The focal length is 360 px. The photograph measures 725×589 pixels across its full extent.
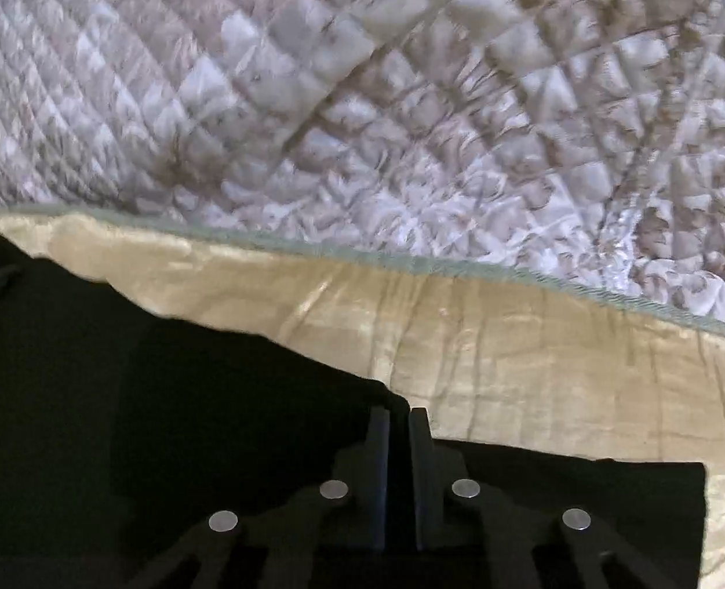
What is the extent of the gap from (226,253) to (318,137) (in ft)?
0.282

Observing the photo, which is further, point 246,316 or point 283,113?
point 283,113

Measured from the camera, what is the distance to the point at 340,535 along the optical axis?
0.204 ft

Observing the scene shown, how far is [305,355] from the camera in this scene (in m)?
0.146

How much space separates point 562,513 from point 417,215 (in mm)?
195

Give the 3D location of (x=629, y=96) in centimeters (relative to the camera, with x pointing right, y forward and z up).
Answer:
(14.2, 13.3, 11.6)

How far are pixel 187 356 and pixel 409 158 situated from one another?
16.7cm

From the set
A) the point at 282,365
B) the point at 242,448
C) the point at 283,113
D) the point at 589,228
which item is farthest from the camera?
the point at 589,228

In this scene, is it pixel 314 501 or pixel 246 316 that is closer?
pixel 314 501

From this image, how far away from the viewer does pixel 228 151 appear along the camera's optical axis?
204 millimetres

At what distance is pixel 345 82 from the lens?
0.544ft

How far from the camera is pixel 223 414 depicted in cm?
12.8

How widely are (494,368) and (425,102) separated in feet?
0.480

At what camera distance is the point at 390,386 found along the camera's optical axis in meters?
0.135

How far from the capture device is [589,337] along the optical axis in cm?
14.2

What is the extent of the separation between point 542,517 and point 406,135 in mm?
201

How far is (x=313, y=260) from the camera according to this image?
18.3 cm

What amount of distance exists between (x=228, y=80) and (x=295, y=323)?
0.482ft

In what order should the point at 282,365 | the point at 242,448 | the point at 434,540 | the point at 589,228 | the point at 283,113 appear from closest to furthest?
the point at 434,540 → the point at 242,448 → the point at 282,365 → the point at 283,113 → the point at 589,228

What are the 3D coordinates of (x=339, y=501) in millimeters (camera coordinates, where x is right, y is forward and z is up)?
(-6, 70, -46)

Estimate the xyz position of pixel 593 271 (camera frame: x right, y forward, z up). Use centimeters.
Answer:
(15.5, 20.5, 1.9)

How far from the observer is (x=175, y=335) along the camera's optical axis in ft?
0.507

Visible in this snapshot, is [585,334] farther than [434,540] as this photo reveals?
Yes
